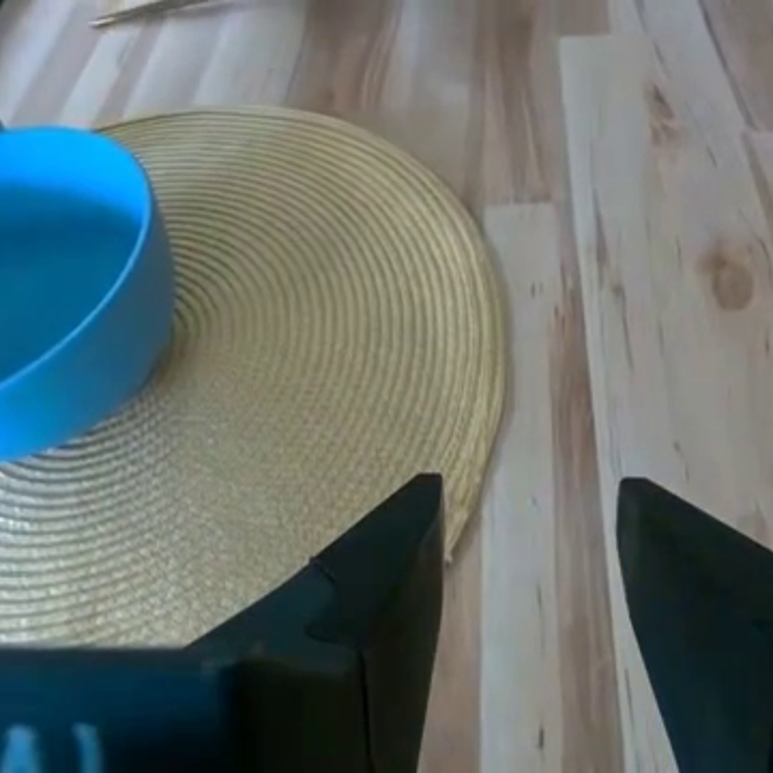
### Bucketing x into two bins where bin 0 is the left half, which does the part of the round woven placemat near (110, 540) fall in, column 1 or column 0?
column 0

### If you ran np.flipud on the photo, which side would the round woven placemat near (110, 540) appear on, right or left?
left

